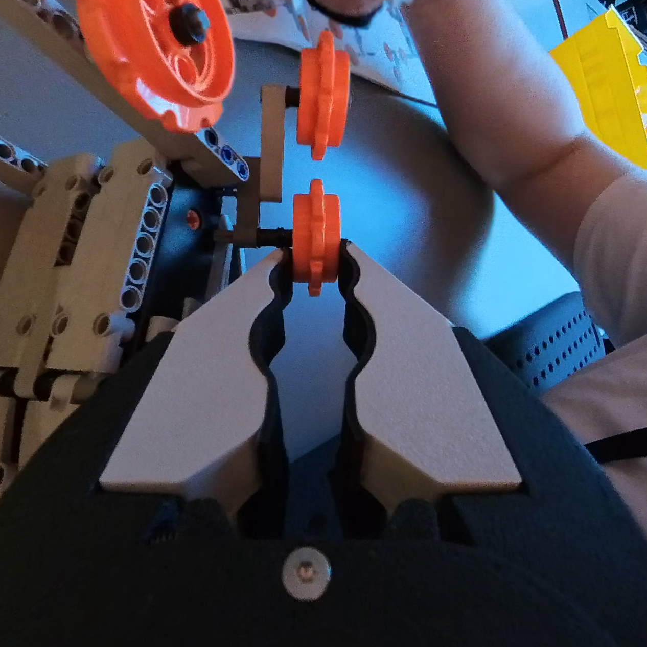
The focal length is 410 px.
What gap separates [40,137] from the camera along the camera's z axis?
6.44 inches

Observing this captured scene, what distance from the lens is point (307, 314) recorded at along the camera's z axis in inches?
9.85

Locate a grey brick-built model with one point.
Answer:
(67, 274)

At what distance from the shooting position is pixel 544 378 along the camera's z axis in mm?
414

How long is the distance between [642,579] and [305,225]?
0.107 m

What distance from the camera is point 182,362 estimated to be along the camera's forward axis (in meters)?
0.087

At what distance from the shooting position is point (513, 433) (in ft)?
0.242

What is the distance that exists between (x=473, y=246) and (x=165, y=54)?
0.366m

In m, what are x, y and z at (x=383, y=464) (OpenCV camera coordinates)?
(0.010, 0.023, 0.071)

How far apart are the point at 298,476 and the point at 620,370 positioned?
0.268 metres

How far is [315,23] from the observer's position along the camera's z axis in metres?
0.278

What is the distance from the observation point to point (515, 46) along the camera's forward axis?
0.981 feet

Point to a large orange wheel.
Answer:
[152,19]

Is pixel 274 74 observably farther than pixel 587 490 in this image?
Yes

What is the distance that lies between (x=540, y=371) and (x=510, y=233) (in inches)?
6.16

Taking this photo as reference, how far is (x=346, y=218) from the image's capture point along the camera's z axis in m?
0.282

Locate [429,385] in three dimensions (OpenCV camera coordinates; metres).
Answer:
(0.021, 0.012, 0.082)

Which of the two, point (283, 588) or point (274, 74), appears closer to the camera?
point (283, 588)

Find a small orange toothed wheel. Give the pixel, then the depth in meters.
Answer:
[316,221], 0.125 meters
